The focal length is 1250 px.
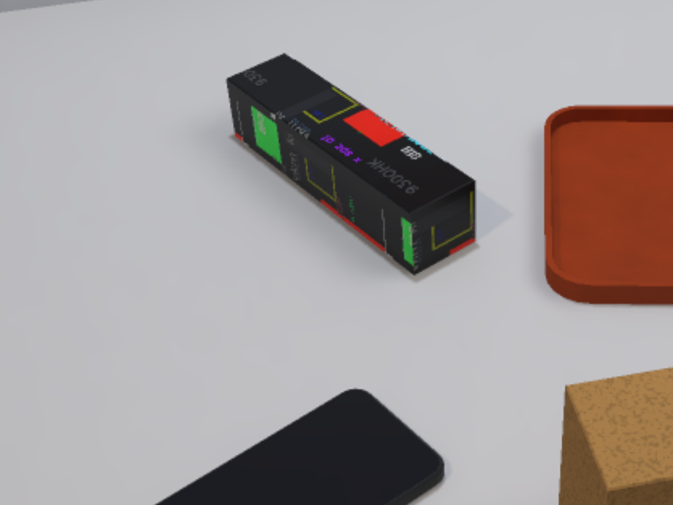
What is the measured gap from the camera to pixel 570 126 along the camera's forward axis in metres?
0.763

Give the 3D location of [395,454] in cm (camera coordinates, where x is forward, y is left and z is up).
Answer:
(56.4, -2.7, -9.2)

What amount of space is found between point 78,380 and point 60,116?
250 mm

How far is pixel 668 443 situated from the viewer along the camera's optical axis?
460 mm

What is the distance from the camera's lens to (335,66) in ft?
2.768

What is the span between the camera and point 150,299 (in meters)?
0.674

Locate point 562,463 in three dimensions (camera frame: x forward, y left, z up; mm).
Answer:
(514, -94, -88)

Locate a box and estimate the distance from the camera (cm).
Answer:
[355,163], 68.2 cm

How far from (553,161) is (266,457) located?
27.5cm

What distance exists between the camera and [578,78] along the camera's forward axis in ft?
2.656

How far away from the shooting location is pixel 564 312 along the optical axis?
639 millimetres

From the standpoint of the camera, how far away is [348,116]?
717mm

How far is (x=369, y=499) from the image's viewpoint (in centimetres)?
54.6
